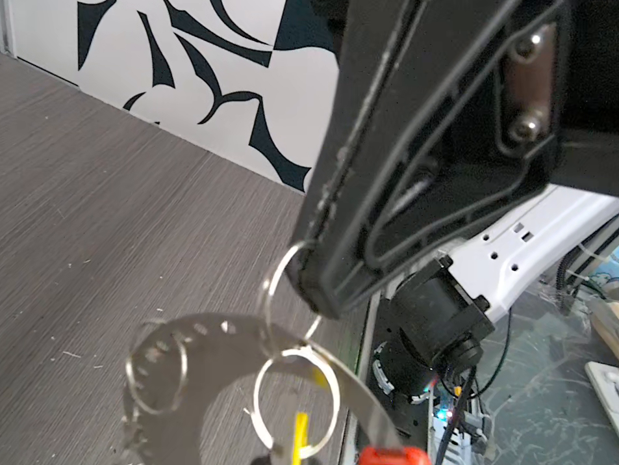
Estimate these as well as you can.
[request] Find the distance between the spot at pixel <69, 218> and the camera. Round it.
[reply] 50 centimeters
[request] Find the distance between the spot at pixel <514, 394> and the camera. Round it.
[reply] 54 centimeters
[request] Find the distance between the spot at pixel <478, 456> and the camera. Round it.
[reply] 46 centimeters
